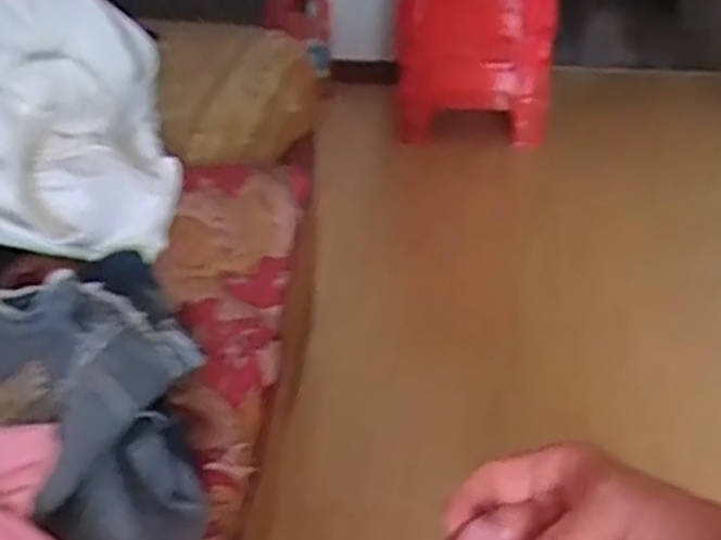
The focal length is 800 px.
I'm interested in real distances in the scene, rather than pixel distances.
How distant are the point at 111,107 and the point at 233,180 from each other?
0.12 meters

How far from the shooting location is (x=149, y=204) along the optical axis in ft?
1.95

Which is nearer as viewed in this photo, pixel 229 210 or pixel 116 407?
pixel 116 407

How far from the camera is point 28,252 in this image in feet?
1.96

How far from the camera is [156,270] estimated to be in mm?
602

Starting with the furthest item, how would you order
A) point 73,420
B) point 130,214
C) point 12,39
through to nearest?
point 12,39 → point 130,214 → point 73,420

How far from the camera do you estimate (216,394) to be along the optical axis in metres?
0.52

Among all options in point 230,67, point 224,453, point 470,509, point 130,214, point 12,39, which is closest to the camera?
point 470,509

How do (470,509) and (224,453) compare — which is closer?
(470,509)

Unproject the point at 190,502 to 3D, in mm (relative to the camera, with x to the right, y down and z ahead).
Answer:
(-100, 137, 468)

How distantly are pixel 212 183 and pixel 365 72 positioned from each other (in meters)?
2.29

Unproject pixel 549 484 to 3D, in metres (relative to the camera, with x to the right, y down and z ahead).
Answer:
(0.085, 0.097, 0.360)

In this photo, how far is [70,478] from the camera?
0.42 meters

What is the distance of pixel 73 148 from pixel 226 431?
0.28 metres

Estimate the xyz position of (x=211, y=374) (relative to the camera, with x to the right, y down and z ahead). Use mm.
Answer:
(-101, 71, 536)

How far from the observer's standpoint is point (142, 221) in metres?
0.59

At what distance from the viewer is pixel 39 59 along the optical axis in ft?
2.18

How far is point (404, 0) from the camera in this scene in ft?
6.12

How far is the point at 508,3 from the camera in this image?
80.82 inches

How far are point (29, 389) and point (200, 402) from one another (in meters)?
0.11

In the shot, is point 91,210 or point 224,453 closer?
point 224,453

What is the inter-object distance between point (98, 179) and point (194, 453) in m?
0.22

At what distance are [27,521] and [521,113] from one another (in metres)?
2.03
